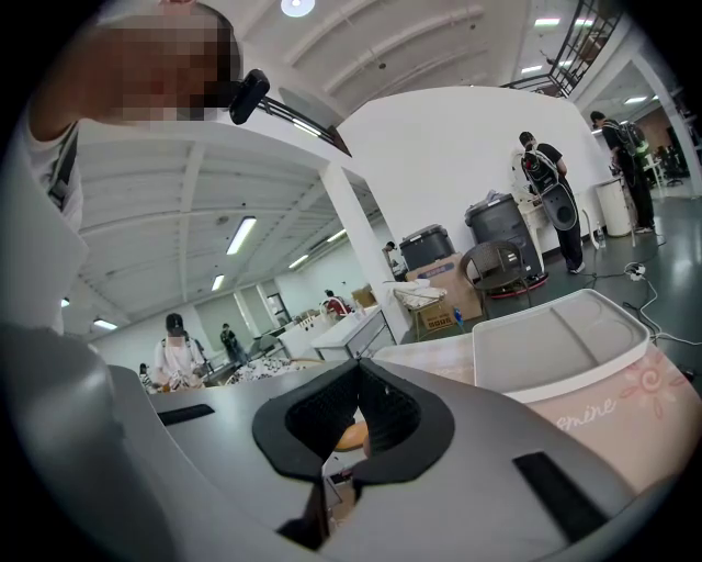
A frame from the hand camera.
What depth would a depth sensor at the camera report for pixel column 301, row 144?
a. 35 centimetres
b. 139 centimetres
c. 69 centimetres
b
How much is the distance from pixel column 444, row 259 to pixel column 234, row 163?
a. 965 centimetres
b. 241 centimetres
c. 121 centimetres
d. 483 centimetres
b
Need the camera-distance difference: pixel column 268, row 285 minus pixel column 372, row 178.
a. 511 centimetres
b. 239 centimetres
b
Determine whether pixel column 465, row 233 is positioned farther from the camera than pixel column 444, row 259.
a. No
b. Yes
b
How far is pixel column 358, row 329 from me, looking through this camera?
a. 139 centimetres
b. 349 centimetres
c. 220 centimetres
a
